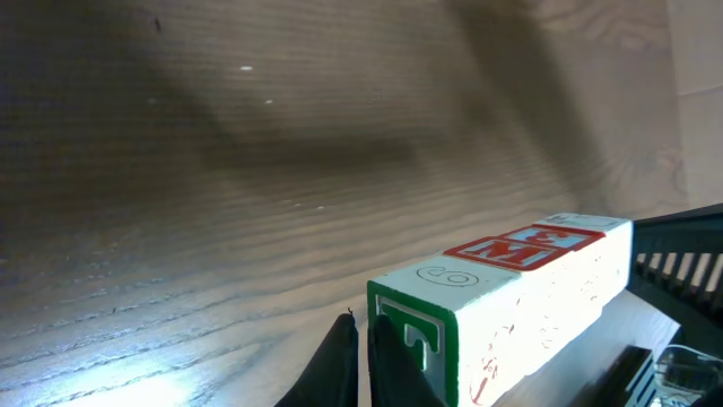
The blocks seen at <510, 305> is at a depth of 4 inches.
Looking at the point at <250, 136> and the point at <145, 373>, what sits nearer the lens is the point at <145, 373>.
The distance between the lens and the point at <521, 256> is 5 inches.
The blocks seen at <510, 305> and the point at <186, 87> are 6 inches apart.
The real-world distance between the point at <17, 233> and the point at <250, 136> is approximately 4 inches.
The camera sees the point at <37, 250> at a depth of 5 inches.
